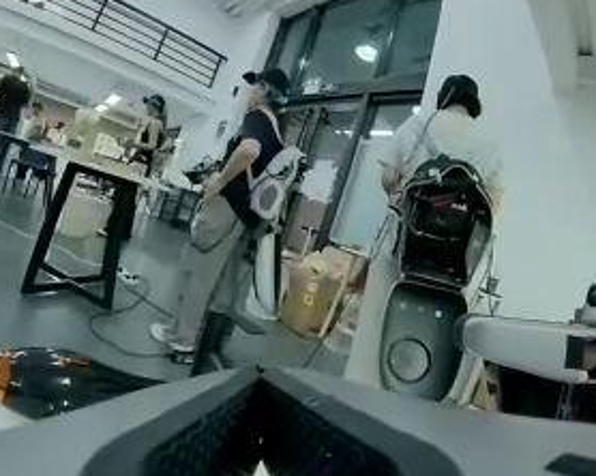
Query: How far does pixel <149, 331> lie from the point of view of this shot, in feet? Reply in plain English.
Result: 5.1 feet, roughly.
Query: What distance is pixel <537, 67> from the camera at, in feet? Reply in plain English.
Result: It's roughly 7.0 feet from the lens.
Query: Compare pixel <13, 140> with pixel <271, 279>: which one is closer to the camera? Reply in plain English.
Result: Pixel <271, 279>, by the look of it.
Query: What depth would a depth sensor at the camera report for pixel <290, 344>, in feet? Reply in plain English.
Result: It's 7.2 feet away.
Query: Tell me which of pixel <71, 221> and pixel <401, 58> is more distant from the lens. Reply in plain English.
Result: Probably pixel <401, 58>.
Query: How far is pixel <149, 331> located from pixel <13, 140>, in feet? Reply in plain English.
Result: About 7.1 feet apart.
